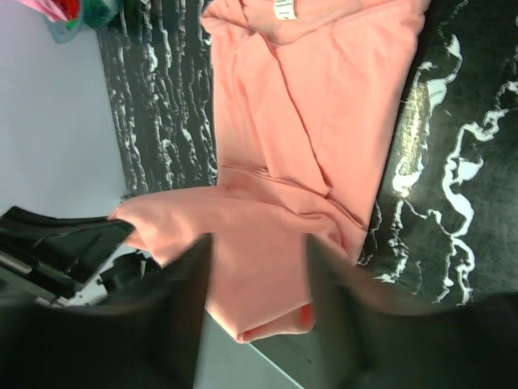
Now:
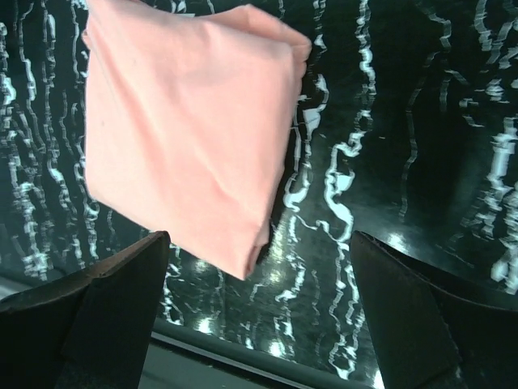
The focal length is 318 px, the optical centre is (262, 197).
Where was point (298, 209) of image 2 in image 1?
[407, 194]
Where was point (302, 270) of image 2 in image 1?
[404, 257]
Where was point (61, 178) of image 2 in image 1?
[189, 138]
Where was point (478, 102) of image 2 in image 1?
out of view
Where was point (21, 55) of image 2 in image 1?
[160, 26]
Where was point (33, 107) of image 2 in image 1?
[170, 73]
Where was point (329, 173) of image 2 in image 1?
[450, 158]
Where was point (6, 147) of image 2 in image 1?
[152, 108]
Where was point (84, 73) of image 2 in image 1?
[207, 41]
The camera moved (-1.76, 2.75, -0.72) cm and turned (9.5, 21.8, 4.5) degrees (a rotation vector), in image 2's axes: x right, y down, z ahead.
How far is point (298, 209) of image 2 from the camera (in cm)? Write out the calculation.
Match in image 1: (407, 194)
Lens distortion: small
Corrected for the turn = (407, 194) rotated by (-9.5, -21.8, -4.5) degrees = (279, 240)
Shift in y = 240 − 209 = 31 px
Pixels from centre = 240 − 197 = 43 px
Depth = (focal length × move down − pixels from centre × move ahead) ÷ shift = (318 × 2.75 − 43 × (-0.72)) ÷ 31 = (874.5 − (-30.96)) ÷ 31 = 905.46 ÷ 31 = 29.2 cm
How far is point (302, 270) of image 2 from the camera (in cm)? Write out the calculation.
Match in image 1: (404, 257)
Lens distortion: small
Corrected for the turn = (404, 257) rotated by (-9.5, -21.8, -4.5) degrees = (283, 300)
Shift in y = 300 − 270 = 30 px
Pixels from centre = 300 − 197 = 103 px
Depth = (focal length × move down − pixels from centre × move ahead) ÷ shift = (318 × 2.75 − 103 × (-0.72)) ÷ 30 = (874.5 − (-74.16)) ÷ 30 = 948.66 ÷ 30 = 31.6 cm
